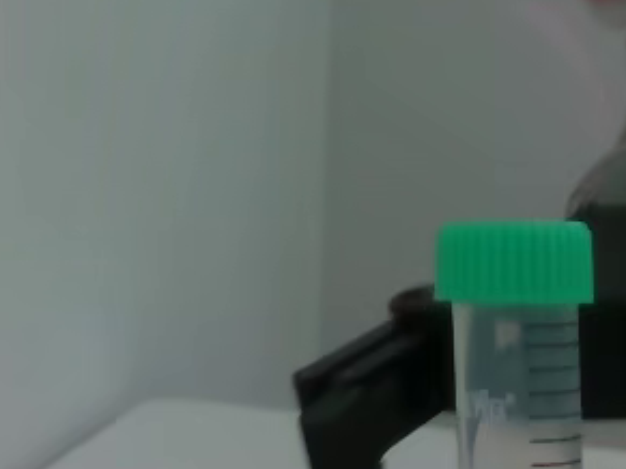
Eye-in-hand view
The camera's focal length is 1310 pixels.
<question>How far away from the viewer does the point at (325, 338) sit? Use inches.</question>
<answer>48.4 inches</answer>
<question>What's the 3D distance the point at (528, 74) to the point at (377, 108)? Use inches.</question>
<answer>5.3 inches</answer>
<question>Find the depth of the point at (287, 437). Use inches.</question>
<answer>31.9 inches</answer>
